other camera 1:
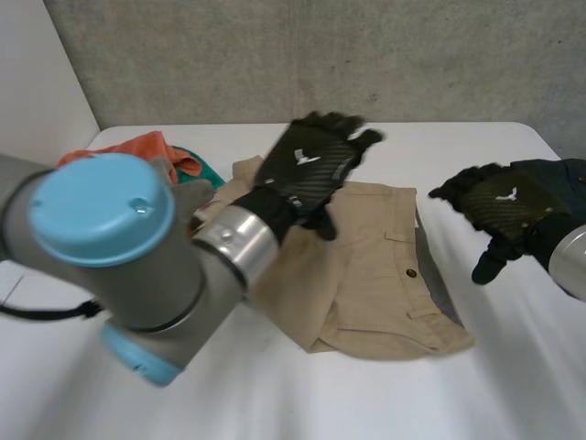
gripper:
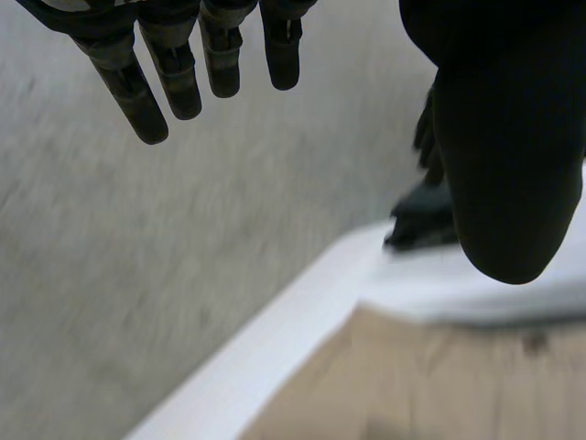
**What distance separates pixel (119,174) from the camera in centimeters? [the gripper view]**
61.1 centimetres

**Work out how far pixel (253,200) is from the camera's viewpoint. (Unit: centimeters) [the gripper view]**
78.8 centimetres

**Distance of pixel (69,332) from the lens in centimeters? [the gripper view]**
52.8 centimetres

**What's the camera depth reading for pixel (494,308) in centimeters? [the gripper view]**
36.9 centimetres

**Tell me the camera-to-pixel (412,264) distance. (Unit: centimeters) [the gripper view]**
57.3 centimetres

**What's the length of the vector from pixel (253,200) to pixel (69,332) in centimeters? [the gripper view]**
41.5 centimetres

